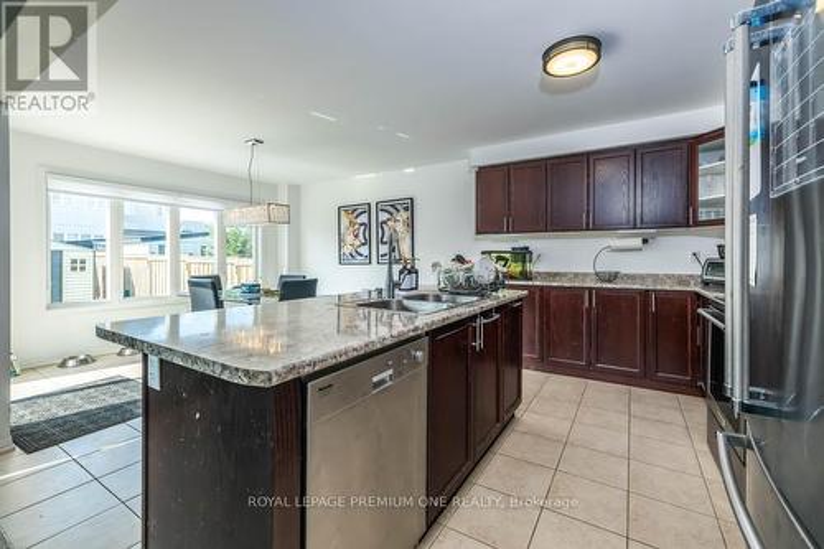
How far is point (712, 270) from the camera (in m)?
3.035
